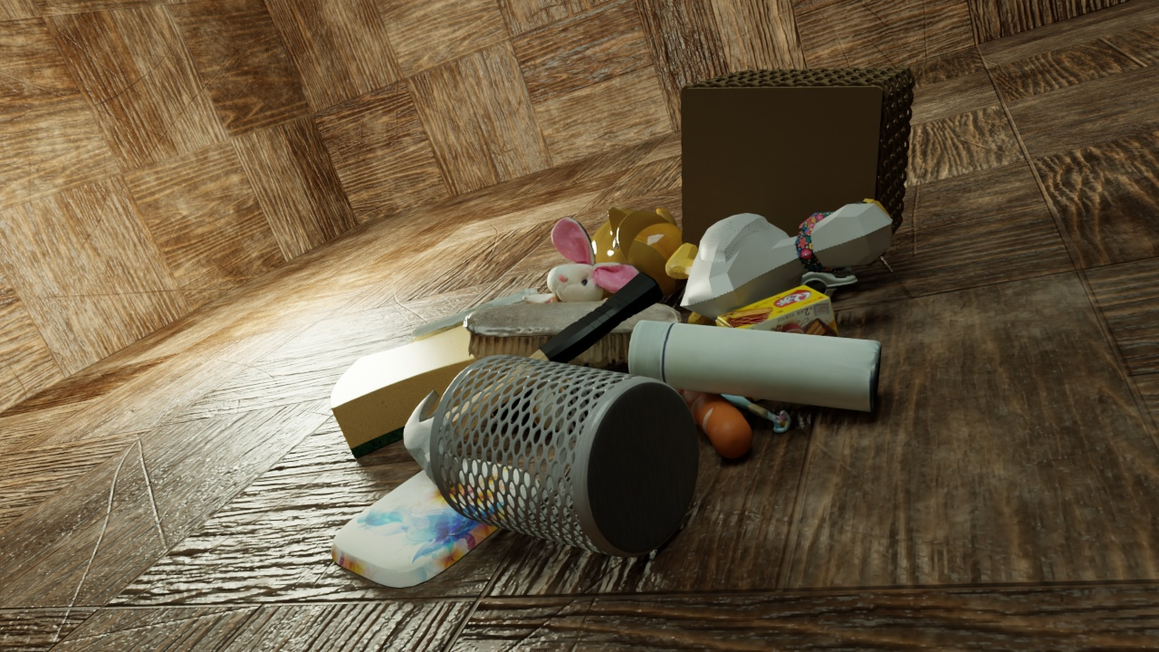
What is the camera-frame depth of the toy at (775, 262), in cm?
95.3
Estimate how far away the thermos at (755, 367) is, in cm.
78.9
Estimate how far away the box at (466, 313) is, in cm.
131.4
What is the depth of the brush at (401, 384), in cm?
114.5
